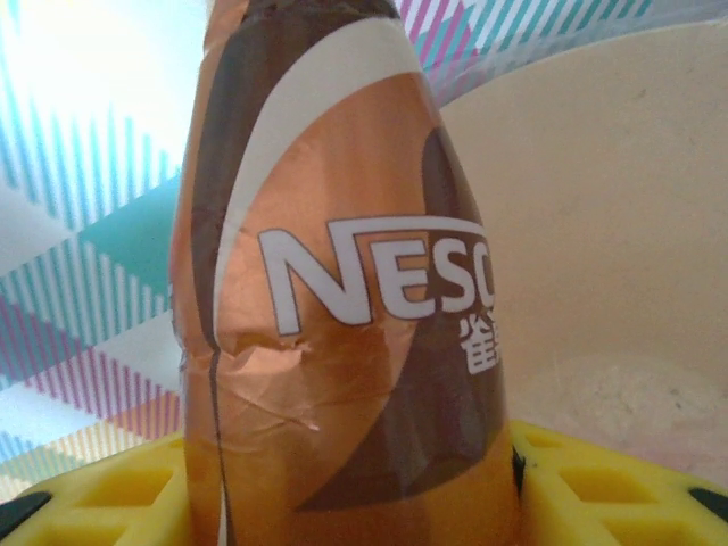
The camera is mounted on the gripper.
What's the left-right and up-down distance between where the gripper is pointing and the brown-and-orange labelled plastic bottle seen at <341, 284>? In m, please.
left: 0.004 and up: 0.045
